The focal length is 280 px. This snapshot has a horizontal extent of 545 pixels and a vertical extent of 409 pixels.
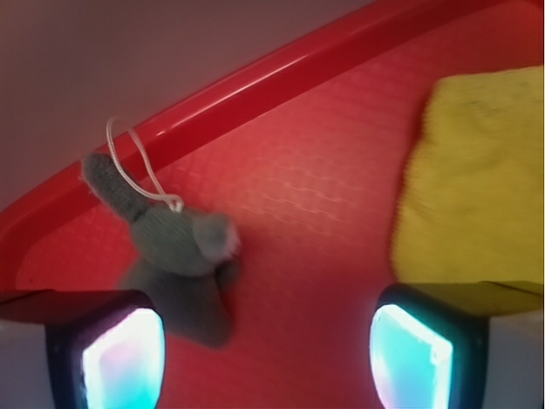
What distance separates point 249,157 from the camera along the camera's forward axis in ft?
0.512

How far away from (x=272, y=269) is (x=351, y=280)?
0.043 meters

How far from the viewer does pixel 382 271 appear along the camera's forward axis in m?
0.147

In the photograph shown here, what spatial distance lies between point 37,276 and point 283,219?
0.169m

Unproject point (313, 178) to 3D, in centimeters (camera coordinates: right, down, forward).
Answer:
(3.0, -1.6, 15.2)

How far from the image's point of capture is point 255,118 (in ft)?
0.512

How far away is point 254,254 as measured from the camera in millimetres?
154

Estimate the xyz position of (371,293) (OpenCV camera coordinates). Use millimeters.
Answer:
(60, 45, 147)

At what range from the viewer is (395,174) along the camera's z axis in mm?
148

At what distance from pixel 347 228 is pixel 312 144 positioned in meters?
0.049

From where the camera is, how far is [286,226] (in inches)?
6.01

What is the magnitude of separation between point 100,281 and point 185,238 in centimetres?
7.7

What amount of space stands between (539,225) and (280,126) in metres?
0.138

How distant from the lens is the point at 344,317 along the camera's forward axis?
148 mm

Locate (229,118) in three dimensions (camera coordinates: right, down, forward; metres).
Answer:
(-0.016, -0.050, 0.155)

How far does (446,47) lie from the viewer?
0.147 meters

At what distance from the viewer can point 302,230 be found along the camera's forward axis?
15.2 centimetres

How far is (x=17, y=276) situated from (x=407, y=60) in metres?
0.281
